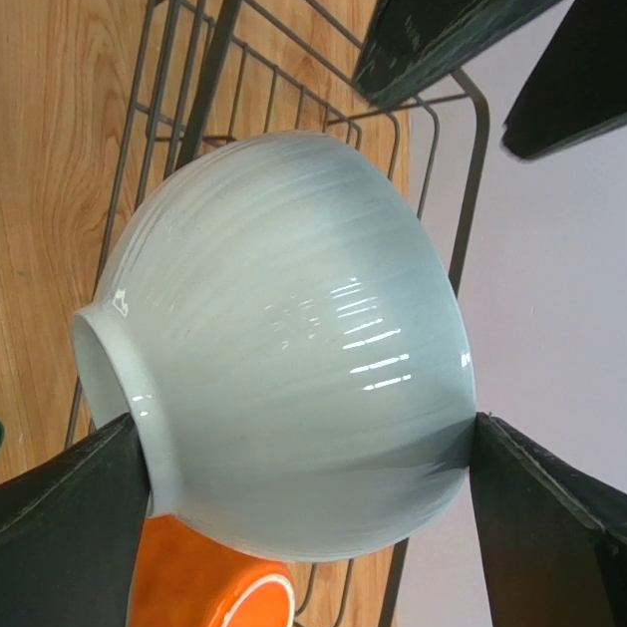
| less depth (the white bowl vs the orange mug) | white bowl |
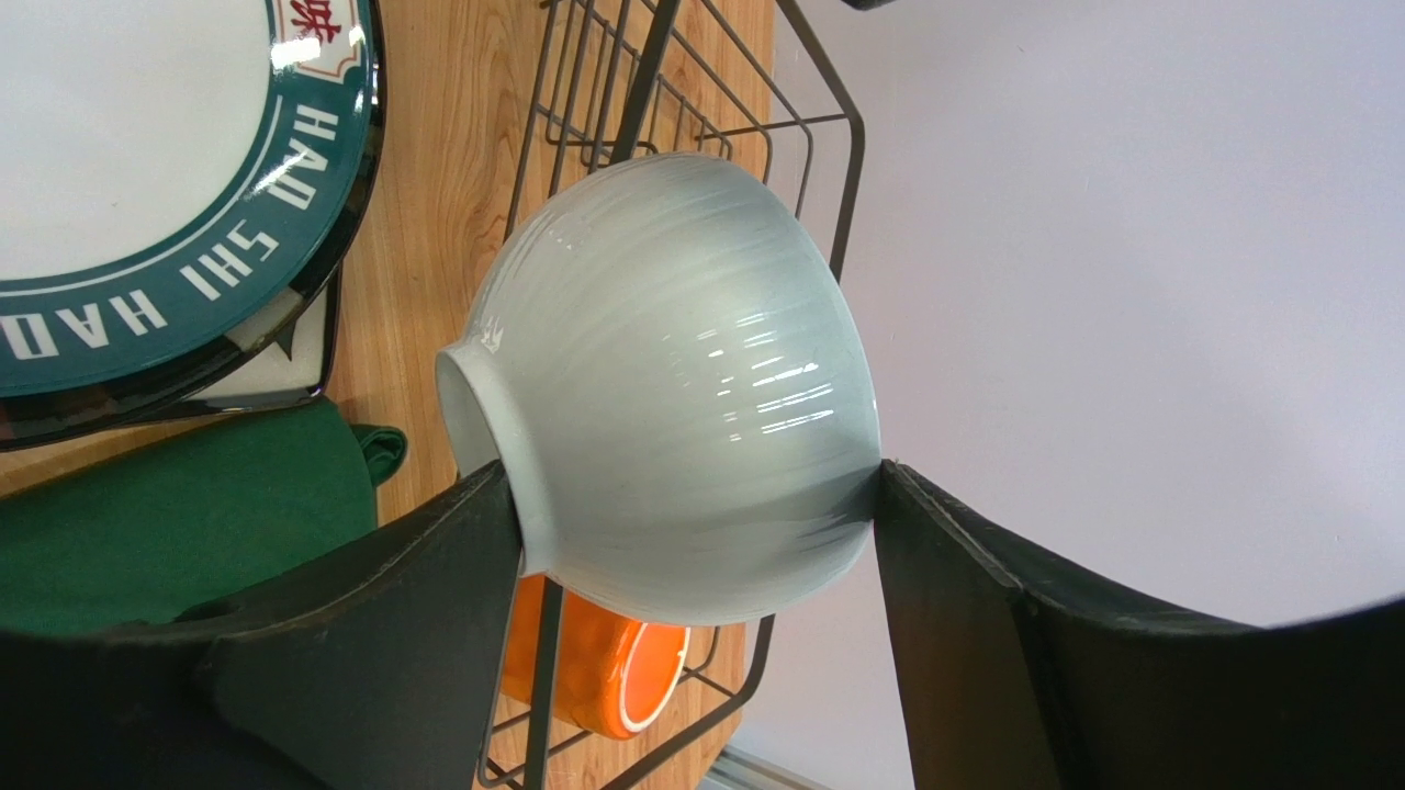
| less depth (the dish rack vs the orange mug) | dish rack |
